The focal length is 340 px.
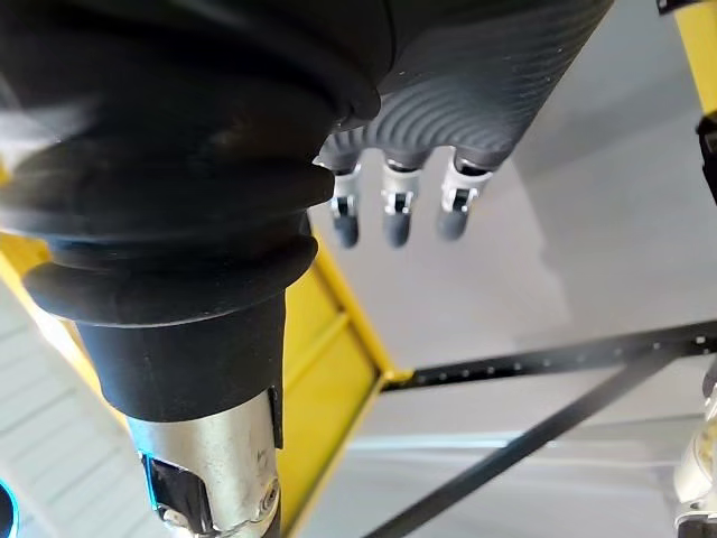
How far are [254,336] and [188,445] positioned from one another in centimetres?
3.2

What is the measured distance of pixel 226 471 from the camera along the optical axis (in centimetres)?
8.4

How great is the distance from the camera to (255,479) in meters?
0.09

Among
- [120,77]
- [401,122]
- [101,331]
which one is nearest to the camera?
[120,77]

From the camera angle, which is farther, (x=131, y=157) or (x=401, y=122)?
(x=401, y=122)

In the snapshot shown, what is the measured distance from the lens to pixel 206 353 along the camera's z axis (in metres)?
0.07

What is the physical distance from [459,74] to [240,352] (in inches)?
2.98

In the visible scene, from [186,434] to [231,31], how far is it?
7.8cm

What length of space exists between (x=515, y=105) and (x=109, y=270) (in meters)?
0.10

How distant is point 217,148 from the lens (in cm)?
4.9

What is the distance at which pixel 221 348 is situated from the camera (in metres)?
0.07

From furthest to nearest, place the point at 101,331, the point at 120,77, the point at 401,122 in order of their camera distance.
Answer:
the point at 401,122 > the point at 101,331 > the point at 120,77

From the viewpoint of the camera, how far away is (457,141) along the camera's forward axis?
0.328 feet

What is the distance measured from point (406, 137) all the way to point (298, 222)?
0.157 feet

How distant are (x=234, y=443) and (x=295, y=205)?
61mm

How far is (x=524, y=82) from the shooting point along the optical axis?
0.08m

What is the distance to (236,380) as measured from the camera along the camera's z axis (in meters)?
0.07

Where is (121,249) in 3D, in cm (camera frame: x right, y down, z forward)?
(-3.5, -0.5, 5.1)

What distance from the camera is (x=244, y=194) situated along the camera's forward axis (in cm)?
5.2

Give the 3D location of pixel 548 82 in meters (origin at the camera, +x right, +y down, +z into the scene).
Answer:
(0.047, -0.047, 0.079)

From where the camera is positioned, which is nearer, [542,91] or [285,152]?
[285,152]

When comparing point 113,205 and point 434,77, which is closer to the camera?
point 113,205

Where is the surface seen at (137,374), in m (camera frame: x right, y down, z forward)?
(-0.042, 0.018, 0.067)
